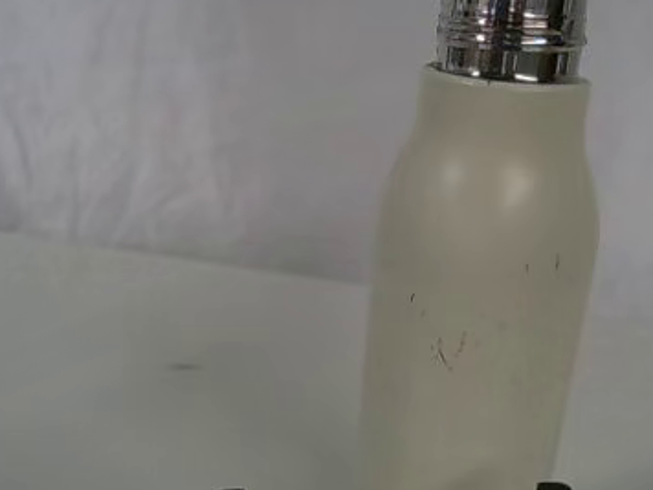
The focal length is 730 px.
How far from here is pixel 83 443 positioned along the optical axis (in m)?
0.381

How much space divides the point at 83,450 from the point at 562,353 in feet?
0.884

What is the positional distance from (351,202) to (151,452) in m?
0.304

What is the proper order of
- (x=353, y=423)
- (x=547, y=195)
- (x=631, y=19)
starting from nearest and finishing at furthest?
1. (x=547, y=195)
2. (x=353, y=423)
3. (x=631, y=19)

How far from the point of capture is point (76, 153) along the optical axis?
26.48 inches

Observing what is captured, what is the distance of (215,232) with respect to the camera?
0.660 metres

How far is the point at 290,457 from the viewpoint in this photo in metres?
0.373

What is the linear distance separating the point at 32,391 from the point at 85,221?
11.38 inches

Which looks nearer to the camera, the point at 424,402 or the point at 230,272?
the point at 424,402

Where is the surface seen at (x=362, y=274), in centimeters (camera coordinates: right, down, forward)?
(3.2, 2.6, 63.5)

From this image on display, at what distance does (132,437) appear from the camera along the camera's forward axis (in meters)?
0.388

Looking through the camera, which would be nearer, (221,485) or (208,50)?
(221,485)

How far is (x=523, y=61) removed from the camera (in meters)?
0.181

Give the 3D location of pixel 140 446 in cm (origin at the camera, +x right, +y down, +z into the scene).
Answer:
(-9.7, 10.6, 37.9)

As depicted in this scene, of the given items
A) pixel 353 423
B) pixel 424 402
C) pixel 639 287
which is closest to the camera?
pixel 424 402

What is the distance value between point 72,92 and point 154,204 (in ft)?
0.395

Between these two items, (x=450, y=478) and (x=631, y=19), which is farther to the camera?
(x=631, y=19)

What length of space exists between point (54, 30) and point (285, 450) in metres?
0.447

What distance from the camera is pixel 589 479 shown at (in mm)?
360

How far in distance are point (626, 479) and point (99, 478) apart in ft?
0.874

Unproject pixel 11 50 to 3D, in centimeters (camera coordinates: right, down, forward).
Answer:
(-27.7, -17.1, 65.8)

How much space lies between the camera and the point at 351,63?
1.913 ft

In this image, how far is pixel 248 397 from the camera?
0.431 metres
